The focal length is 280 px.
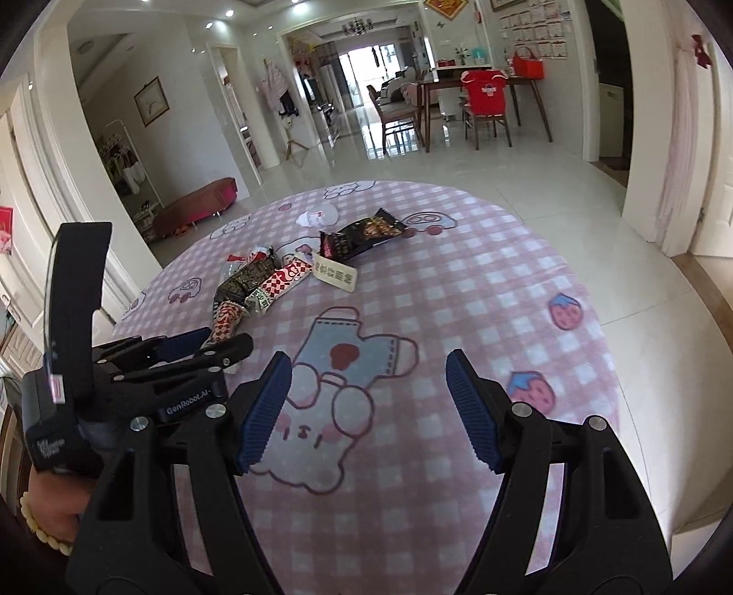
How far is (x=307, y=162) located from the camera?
130.80 inches

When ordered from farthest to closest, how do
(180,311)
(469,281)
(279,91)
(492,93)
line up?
1. (279,91)
2. (492,93)
3. (180,311)
4. (469,281)

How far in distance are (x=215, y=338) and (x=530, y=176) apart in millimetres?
2170

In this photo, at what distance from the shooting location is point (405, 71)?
3.971m

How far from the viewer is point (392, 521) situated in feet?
0.311

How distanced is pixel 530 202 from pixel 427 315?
1.687m

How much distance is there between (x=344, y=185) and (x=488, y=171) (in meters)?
1.920

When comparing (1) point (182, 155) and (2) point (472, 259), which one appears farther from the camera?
(1) point (182, 155)

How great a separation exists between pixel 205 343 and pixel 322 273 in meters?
0.116

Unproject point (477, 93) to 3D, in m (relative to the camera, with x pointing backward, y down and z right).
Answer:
(-1.956, -1.670, 0.957)

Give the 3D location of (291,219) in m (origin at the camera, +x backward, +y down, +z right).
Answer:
(-0.361, -0.083, -0.103)

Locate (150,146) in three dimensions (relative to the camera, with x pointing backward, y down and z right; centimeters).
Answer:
(-233.9, -163.2, -261.5)

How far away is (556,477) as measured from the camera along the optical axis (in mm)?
86

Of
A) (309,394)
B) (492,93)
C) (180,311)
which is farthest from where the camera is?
(492,93)

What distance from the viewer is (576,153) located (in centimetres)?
189.1

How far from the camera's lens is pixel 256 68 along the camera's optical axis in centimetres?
302.8

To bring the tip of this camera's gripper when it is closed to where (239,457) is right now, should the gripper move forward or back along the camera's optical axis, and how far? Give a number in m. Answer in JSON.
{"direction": "back", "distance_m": 0.075}

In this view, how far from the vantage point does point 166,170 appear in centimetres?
256.9

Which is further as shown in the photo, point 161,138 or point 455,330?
point 161,138

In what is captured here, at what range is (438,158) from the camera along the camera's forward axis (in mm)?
2337

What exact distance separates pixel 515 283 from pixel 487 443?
14.2cm

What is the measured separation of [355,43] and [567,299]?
582.3 cm

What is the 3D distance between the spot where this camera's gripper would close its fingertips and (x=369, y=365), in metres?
0.041

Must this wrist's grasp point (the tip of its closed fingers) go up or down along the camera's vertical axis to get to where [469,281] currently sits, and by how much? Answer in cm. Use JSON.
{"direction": "up", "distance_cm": 3.7}

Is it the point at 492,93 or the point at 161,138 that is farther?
the point at 161,138

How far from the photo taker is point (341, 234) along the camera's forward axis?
0.255 metres

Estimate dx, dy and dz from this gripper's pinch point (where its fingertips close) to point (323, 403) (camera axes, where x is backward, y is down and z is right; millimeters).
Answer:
(-25, 35, -28)
